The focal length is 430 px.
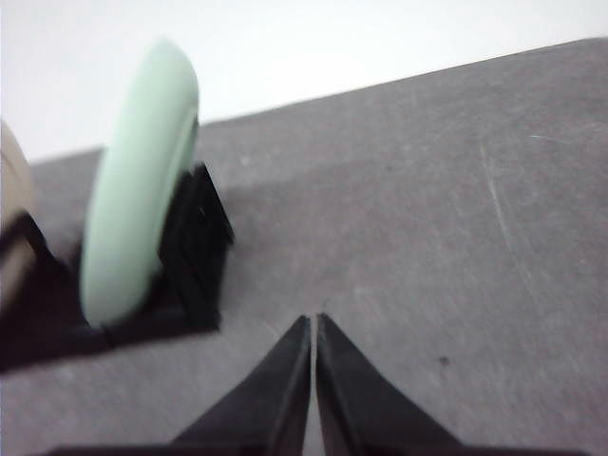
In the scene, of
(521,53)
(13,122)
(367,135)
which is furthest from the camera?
(13,122)

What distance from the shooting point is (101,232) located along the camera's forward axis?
22.2 cm

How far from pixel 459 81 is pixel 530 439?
0.518 meters

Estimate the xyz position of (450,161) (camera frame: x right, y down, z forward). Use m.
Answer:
(0.138, -0.066, 0.430)

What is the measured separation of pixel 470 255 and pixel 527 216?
62 mm

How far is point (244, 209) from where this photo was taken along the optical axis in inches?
17.59

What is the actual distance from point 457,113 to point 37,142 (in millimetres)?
677

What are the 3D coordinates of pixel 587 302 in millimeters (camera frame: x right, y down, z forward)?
(162, 45, 254)

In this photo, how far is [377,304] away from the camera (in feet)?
0.961

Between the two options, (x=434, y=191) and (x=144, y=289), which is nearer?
(x=144, y=289)

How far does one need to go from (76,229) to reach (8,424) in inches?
10.41

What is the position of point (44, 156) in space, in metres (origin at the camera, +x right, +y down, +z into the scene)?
(-0.464, -0.122, 0.747)

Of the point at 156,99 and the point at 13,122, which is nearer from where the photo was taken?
the point at 156,99

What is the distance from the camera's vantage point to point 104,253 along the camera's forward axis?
22.8 centimetres

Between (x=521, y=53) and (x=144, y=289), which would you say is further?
(x=521, y=53)

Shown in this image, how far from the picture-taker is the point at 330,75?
674 millimetres

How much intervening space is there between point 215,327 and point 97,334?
8.5cm

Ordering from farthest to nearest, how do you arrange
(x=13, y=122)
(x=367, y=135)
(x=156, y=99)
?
(x=13, y=122) → (x=367, y=135) → (x=156, y=99)

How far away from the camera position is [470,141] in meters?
0.453

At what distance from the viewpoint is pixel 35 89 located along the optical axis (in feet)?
2.242

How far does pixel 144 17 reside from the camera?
0.625 m

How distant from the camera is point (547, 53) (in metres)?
0.619

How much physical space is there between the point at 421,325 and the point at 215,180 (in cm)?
33.5
